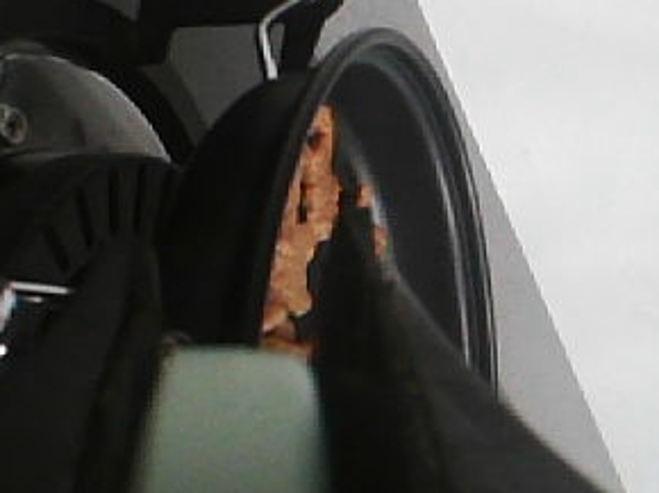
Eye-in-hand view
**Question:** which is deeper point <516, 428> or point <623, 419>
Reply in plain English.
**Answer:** Probably point <623, 419>.

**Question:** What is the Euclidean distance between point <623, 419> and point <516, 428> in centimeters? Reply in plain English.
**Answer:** ~93 cm

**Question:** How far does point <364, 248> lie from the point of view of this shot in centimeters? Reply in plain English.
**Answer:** 13 cm.

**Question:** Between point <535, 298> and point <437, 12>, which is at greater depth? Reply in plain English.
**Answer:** It's point <535, 298>.

